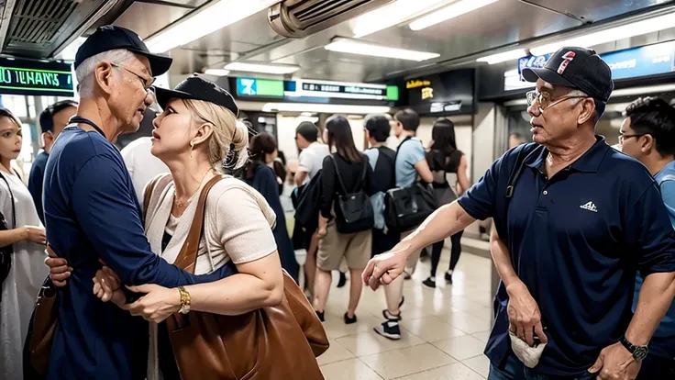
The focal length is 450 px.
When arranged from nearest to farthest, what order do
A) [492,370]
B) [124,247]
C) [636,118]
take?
[124,247], [492,370], [636,118]

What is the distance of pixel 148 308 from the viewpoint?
109 cm

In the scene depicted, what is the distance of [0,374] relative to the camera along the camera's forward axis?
7.45ft

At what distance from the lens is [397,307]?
361 cm

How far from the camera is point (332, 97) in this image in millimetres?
6738

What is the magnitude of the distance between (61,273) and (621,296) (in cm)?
171

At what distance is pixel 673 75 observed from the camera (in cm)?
405

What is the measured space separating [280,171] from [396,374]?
7.50 feet

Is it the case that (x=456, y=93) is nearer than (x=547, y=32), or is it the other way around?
(x=547, y=32)

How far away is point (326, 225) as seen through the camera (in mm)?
3711

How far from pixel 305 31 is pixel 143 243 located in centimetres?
209

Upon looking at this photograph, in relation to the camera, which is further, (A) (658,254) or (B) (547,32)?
(B) (547,32)

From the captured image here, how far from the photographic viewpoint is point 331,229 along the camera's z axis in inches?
146

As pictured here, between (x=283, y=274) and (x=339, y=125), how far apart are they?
2.27 metres

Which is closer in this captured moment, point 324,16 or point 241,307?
point 241,307

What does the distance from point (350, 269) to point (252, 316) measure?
8.44ft

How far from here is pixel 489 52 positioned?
5.01 meters

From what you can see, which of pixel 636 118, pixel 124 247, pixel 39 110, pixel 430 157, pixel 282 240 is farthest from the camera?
pixel 39 110

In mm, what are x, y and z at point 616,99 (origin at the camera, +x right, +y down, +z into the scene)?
(3006, -972, 4836)

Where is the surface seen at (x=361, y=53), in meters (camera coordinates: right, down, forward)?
(0.27, -1.49, 4.92)

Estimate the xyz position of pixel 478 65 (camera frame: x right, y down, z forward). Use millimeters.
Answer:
(1911, -1687, 6098)

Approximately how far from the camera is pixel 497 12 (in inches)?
134

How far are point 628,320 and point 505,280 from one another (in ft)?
1.24
